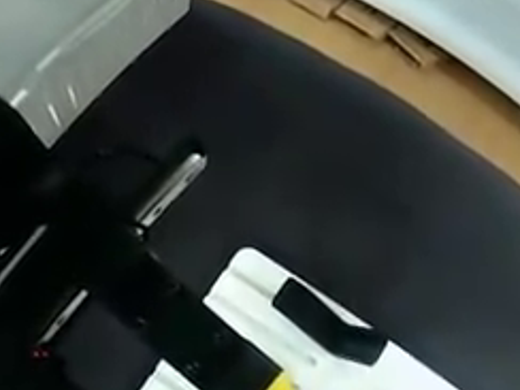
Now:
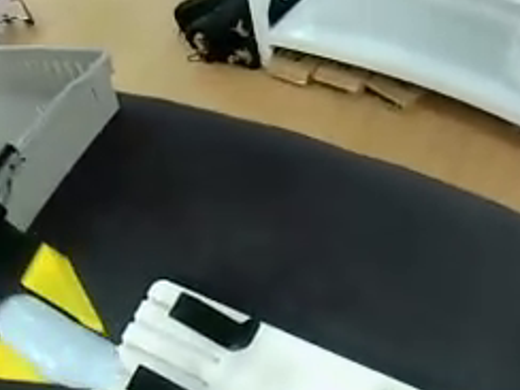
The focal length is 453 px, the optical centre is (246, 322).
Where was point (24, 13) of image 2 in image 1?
out of view
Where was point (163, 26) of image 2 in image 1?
out of view
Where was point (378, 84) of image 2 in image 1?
[401, 36]
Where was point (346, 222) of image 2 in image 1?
[454, 224]
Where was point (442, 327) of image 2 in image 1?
out of view
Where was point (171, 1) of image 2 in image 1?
out of view
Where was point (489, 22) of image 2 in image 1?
out of view
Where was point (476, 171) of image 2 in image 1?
[481, 148]
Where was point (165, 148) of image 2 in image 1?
[251, 75]
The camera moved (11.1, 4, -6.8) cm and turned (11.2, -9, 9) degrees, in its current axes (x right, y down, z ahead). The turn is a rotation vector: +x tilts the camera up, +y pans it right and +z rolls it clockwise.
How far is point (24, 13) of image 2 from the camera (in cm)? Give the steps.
In image 1: out of view, so can't triangulate
Estimated depth ≈ 201.0 cm
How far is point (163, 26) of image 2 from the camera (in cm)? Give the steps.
In image 1: out of view, so can't triangulate
Estimated depth ≈ 171.1 cm
